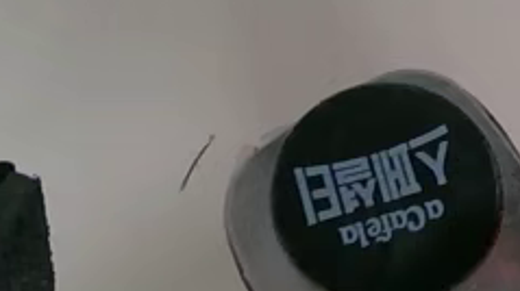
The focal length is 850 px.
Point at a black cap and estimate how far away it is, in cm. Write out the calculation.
Pixel: (386, 183)
Endpoints: (273, 194), (499, 194)
Span in the image = 499 - 273 = 226 px
True span ≈ 3.9 cm
Distance = focal length × true span / span in the image = 850 × 3.9 / 226 = 14.7 cm
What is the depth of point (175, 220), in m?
0.308
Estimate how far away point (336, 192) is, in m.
0.145
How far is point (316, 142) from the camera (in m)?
0.148
